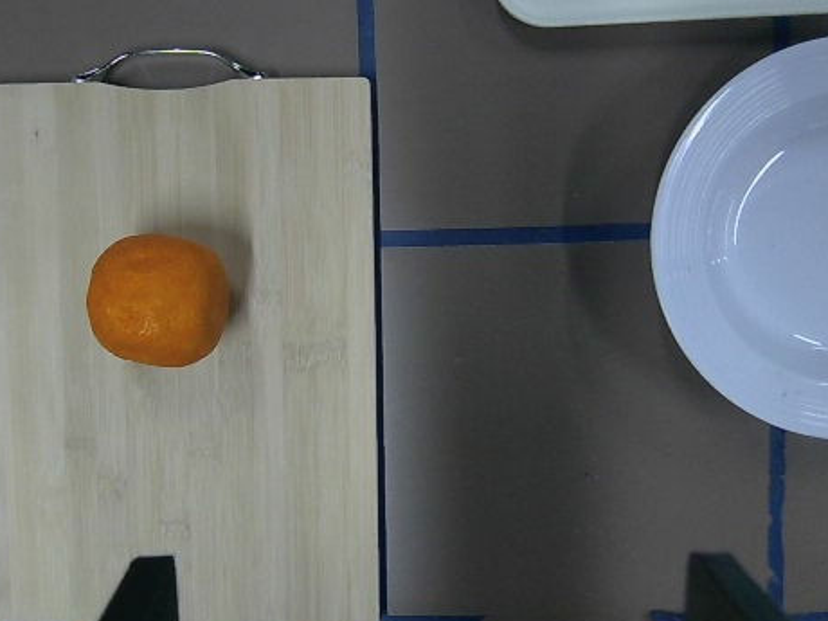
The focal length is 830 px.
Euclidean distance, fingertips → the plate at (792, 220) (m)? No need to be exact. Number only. 0.41
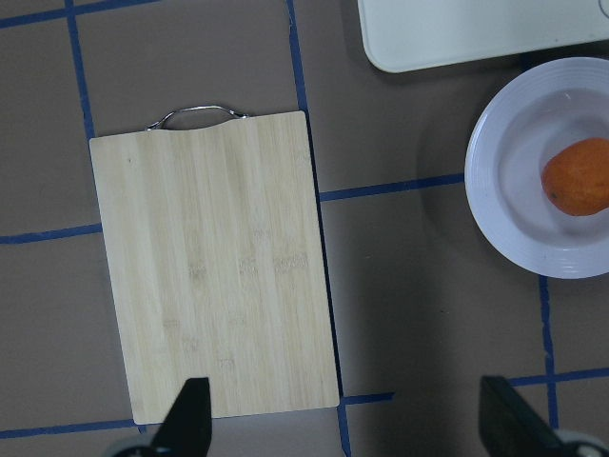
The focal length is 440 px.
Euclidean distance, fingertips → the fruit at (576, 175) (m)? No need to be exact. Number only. 0.37
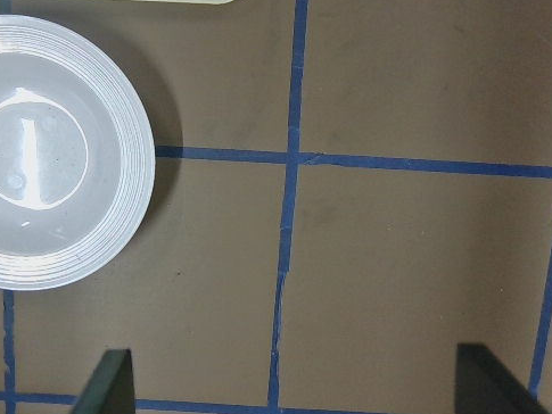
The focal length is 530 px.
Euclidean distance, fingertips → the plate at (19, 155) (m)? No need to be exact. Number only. 0.36
